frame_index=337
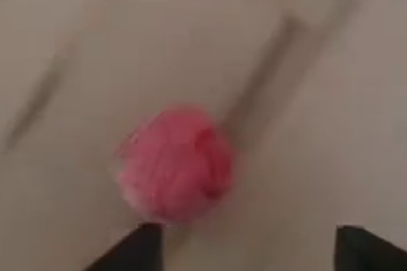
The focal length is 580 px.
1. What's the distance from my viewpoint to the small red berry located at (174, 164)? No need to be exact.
Approx. 124 mm.
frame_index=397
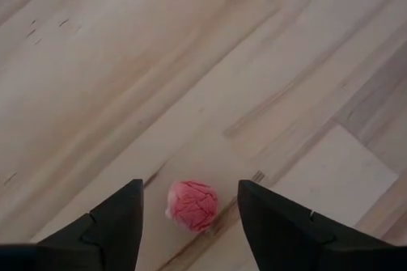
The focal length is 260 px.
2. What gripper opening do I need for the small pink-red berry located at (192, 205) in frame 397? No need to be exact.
Approx. 26 mm.
